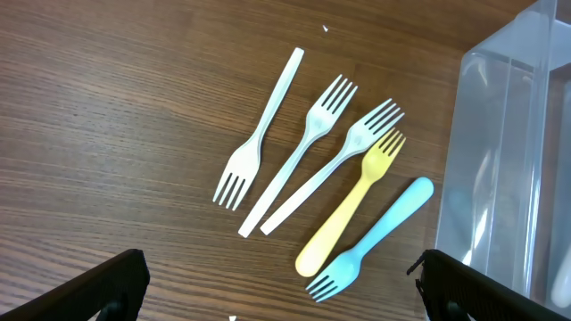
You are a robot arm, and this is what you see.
Prompt: If you covered the left half of this photo with your hand, would most of the yellow utensil at <381, 154> still be visible?
Response: Yes.

Prompt: Would a left-to-right scan of this photo reach the yellow utensil at <381, 154> before the white utensil at <243, 166>?
Response: No.

Prompt: A list of the two items meant to run from left to right was accidentally written right to left. Which item heads that mistaken list, the blue fork at <340, 273> or the white utensil at <243, 166>?
Response: The blue fork.

